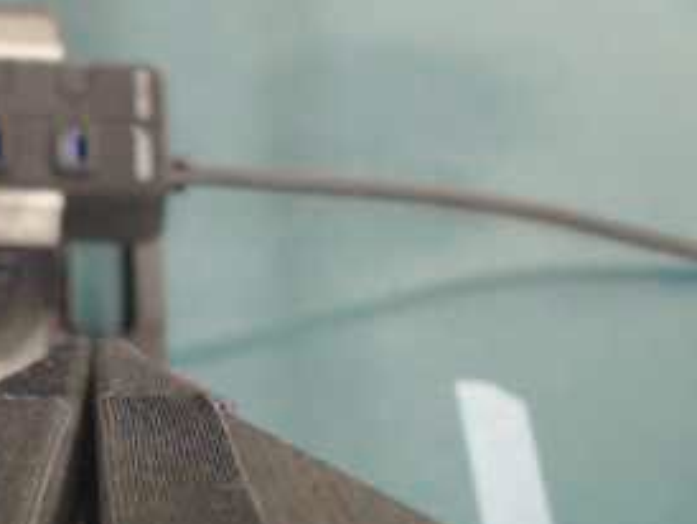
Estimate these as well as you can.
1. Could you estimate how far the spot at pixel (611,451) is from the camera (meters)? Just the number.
0.377
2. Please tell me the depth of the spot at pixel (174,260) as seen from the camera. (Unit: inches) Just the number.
15.3
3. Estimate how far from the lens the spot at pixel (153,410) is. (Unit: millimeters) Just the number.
87
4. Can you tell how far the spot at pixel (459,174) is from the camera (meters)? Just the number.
0.431
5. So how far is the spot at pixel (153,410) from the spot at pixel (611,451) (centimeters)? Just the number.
30.0
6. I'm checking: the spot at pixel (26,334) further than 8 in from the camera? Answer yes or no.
yes
